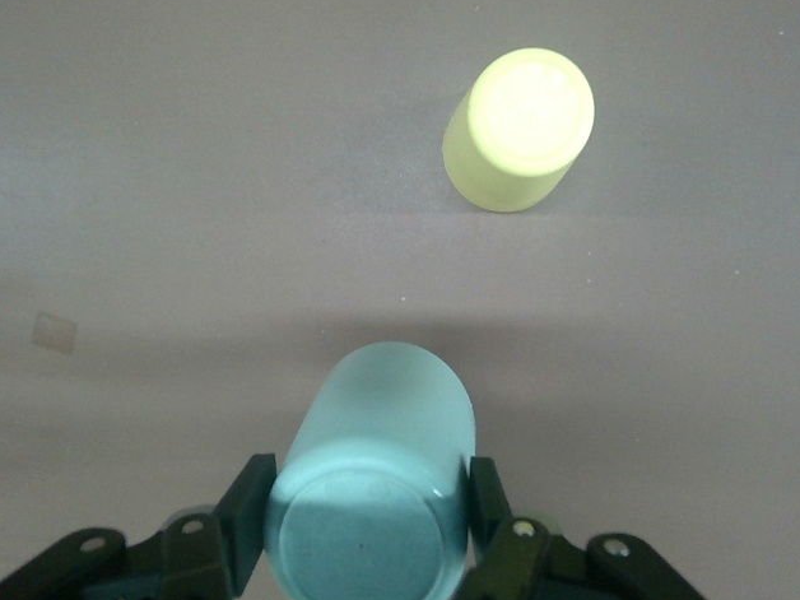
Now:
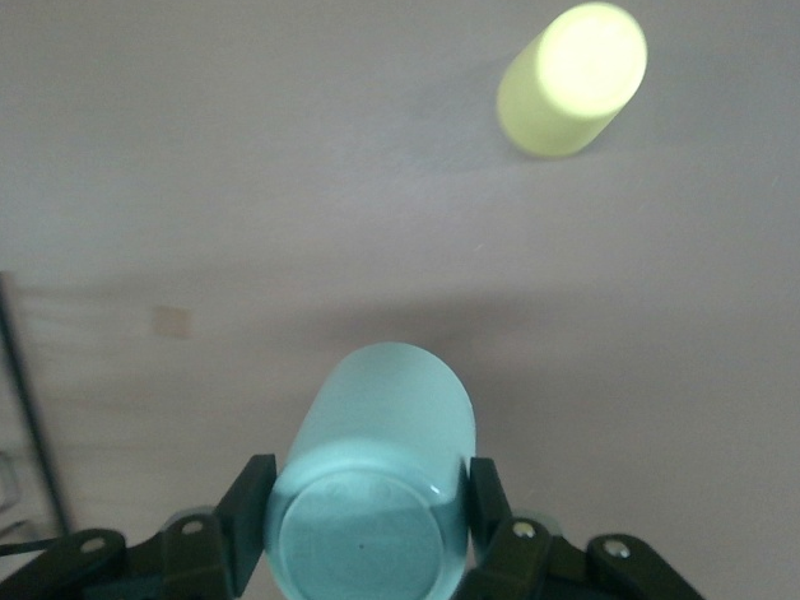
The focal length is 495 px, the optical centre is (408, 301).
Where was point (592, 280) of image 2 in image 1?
[525, 353]
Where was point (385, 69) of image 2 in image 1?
[326, 89]
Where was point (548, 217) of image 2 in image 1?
[484, 275]
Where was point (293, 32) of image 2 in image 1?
[232, 35]
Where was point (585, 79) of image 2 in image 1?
[521, 131]
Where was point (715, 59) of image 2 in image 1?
[686, 130]
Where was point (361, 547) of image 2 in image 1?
moved
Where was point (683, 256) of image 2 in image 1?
[628, 340]
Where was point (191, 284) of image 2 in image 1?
[84, 293]
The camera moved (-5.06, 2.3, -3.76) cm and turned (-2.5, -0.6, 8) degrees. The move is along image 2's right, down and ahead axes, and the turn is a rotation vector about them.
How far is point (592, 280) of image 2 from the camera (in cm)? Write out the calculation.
Match in image 1: (525, 353)
Lens distortion: small
With the camera's turn undone = (525, 353) rotated by (2.5, 0.6, -8) degrees = (535, 314)
Disparity in x = 535 - 592 = -57 px
Pixels from centre = 535 - 408 = 127 px
Depth = (focal length * move right - pixels from centre * move ahead) / disparity = (495 * (-5.06) - 127 * (-3.76)) / (-57) = (-2504.7 - (-477.52)) / (-57) = -2027.18 / (-57) = 35.6 cm
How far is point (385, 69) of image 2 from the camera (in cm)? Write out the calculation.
Match in image 1: (326, 89)
Lens distortion: small
With the camera's turn undone = (326, 89) rotated by (2.5, 0.6, -8) degrees = (299, 77)
Disparity in x = 299 - 385 = -86 px
Pixels from centre = 299 - 408 = -109 px
Depth = (focal length * move right - pixels from centre * move ahead) / disparity = (495 * (-5.06) - (-109) * (-3.76)) / (-86) = (-2504.7 - 409.84) / (-86) = -2914.54 / (-86) = 33.9 cm
